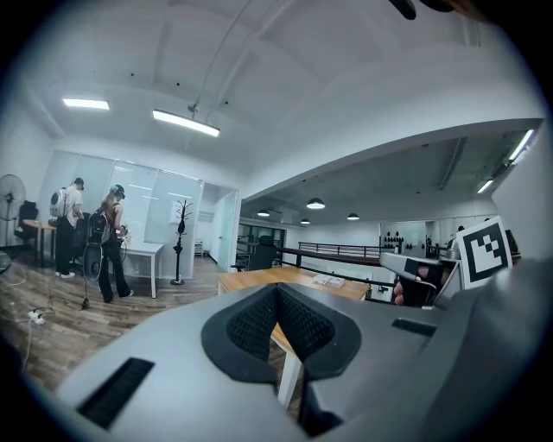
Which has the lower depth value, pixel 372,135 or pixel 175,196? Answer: pixel 372,135
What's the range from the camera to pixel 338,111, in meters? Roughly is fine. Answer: approximately 1.7m
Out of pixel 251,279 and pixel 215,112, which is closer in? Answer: pixel 251,279
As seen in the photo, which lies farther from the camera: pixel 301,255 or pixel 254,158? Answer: pixel 254,158
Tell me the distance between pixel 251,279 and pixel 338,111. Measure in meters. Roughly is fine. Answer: approximately 2.7m
